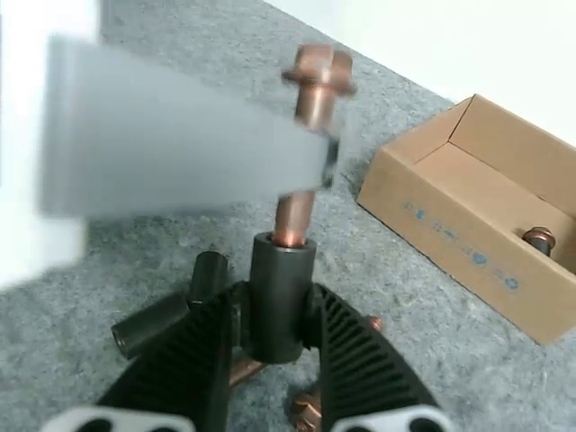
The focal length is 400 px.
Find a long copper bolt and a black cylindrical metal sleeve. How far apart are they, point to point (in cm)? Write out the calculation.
Long copper bolt: pixel (320, 71), depth ≈ 10.3 cm
Black cylindrical metal sleeve: pixel (281, 270), depth ≈ 11.4 cm
Difference in the image plane ≈ 5.3 cm
Depth difference = 11.4 - 10.3 = 1.1 cm
Distance = √(difference in the image plane² + depth difference²) = √(5.3² + 1.1²) = 5.4 cm
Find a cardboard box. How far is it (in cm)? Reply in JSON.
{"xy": [474, 177], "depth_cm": 34.7}
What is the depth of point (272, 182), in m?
0.079
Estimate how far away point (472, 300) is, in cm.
25.5
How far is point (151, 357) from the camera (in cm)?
8.8
